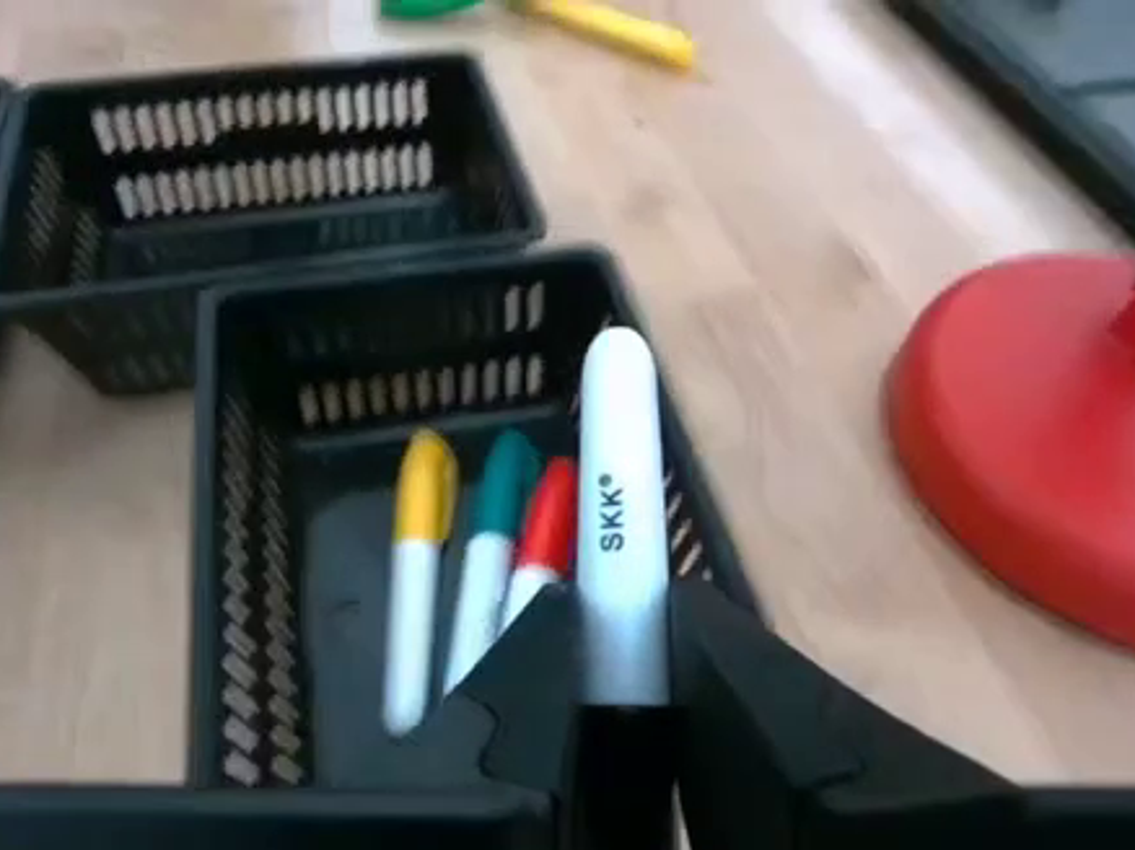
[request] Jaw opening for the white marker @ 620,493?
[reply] Edge to edge, the white marker @ 620,493 spans 1.0 cm.
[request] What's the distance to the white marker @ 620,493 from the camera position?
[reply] Along the camera's viewing axis, the white marker @ 620,493 is 10.2 cm out.
